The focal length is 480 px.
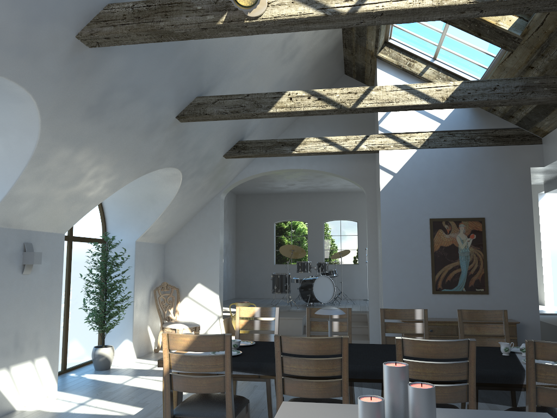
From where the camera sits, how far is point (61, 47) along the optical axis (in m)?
3.50

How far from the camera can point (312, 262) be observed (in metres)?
13.4

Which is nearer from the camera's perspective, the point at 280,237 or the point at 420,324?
the point at 420,324

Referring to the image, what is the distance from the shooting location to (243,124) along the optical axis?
7.02 meters

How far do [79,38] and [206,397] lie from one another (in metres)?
2.76

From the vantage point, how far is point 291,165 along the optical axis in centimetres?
849

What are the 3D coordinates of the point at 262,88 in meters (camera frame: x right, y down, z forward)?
(-0.21, -1.63, 6.55)

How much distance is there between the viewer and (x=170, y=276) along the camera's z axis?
8618 millimetres

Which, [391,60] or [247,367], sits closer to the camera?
[247,367]

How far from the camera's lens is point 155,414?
470 cm

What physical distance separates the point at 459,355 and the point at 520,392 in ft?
2.23

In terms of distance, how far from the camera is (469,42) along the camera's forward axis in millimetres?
6005

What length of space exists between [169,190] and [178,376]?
439cm

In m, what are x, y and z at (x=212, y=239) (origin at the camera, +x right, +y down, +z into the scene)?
(-1.17, 0.54, 8.58)

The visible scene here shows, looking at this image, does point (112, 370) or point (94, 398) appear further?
point (112, 370)

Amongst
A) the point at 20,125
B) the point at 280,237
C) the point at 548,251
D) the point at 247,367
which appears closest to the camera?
the point at 247,367

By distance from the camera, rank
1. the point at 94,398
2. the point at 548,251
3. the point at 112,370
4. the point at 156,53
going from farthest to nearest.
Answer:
the point at 548,251 → the point at 112,370 → the point at 94,398 → the point at 156,53

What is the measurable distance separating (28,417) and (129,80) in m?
3.33

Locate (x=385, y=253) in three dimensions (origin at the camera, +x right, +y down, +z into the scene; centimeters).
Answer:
(151, 63, 683)

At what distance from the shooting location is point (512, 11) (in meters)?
3.17

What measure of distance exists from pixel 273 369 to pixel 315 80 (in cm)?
540

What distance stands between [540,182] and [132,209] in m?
6.57

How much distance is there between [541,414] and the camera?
1.83 m
